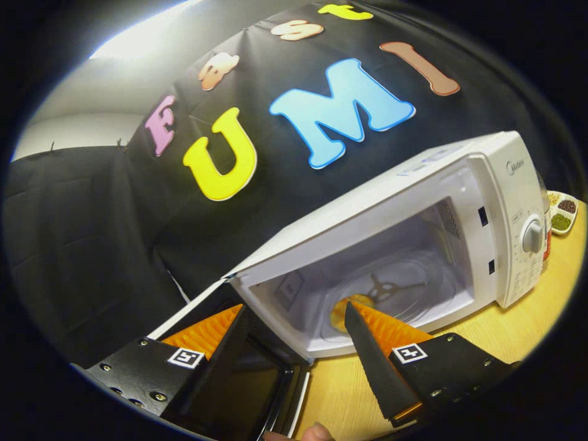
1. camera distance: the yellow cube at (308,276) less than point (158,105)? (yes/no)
I can't see the yellow cube here.
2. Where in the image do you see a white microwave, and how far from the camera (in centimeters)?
(388,245), 42.8 cm
